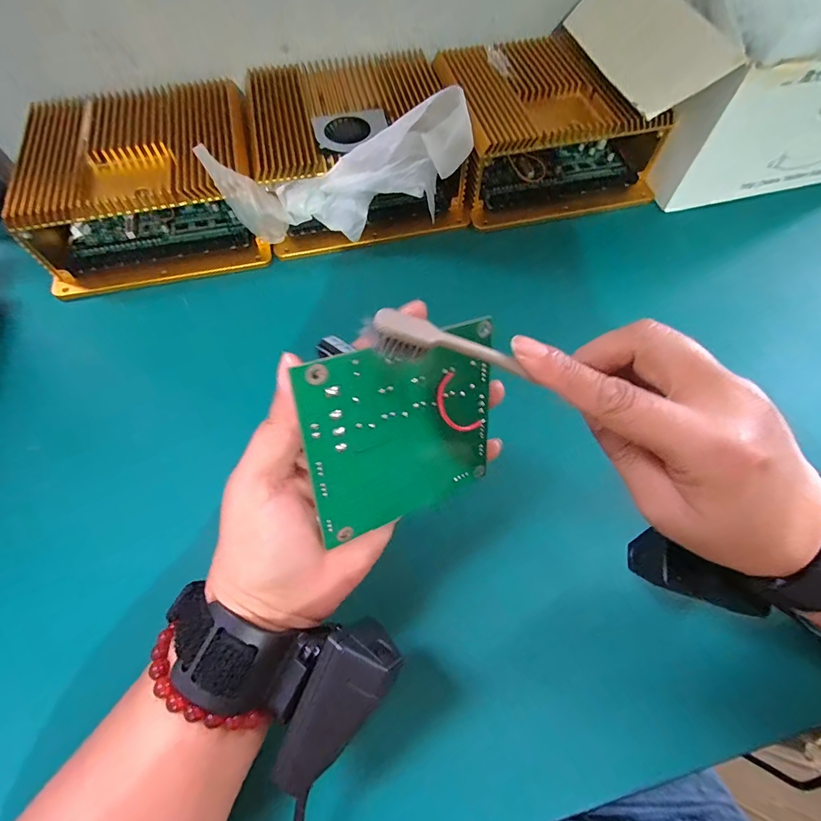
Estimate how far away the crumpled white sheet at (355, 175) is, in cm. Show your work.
Edges: (224, 200), (474, 141)
Real span ~ 19.8 cm
Span in the image = sqrt((474 - 224)**2 + (200 - 141)**2) = 257 px
Focal length ~ 410 px
Depth = focal length * real span / span in the image = 410 * 19.8 / 257 = 31.6 cm
